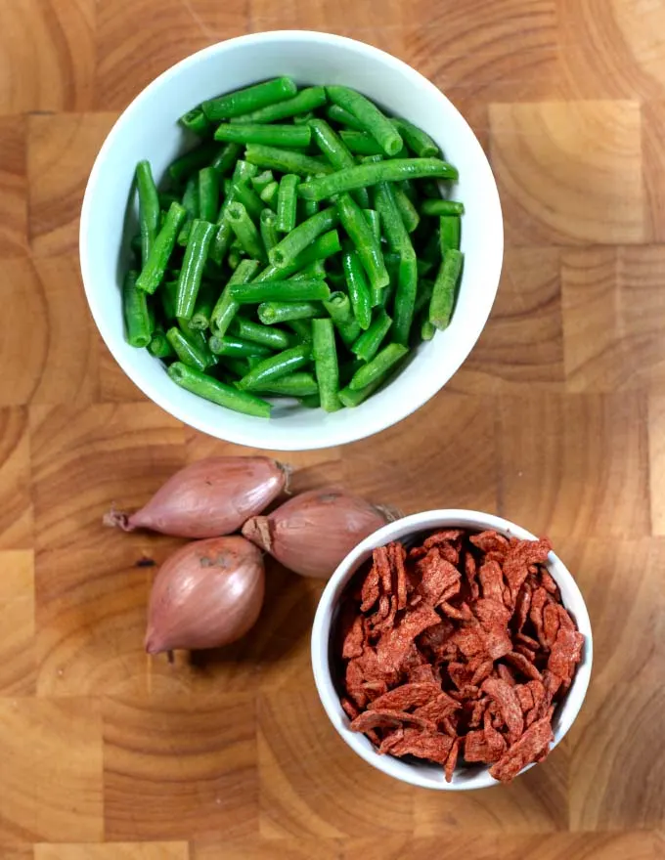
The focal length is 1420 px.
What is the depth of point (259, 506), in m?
0.592
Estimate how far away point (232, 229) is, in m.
0.538
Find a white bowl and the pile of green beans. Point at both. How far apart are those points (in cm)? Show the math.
White bowl: at (171, 139), depth ≈ 54.9 cm
Pile of green beans: at (292, 250), depth ≈ 52.6 cm
Offset in the image plane ≈ 6.6 cm
Depth offset = 54.9 - 52.6 = 2.3 cm
Total distance = √(offset in the image plane² + depth offset²) = √(6.6² + 2.3²) = 7.0 cm
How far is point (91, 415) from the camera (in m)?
0.609
